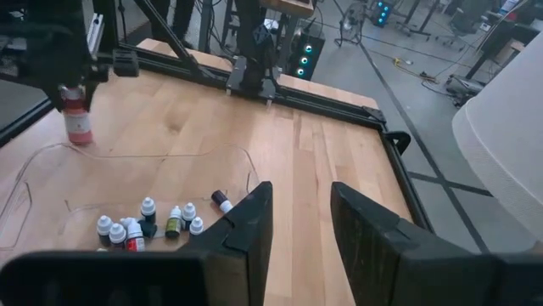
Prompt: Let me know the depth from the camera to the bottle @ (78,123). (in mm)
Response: 430mm

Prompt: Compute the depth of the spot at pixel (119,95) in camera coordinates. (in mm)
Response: 597mm

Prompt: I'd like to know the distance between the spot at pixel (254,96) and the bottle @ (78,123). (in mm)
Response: 396mm

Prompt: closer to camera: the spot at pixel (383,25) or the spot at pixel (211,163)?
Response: The spot at pixel (211,163)

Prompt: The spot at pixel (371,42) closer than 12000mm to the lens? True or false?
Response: True

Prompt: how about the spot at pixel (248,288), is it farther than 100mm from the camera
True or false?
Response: False

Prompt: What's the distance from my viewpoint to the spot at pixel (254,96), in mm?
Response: 709mm

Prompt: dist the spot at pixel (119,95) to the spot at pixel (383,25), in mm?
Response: 5835mm

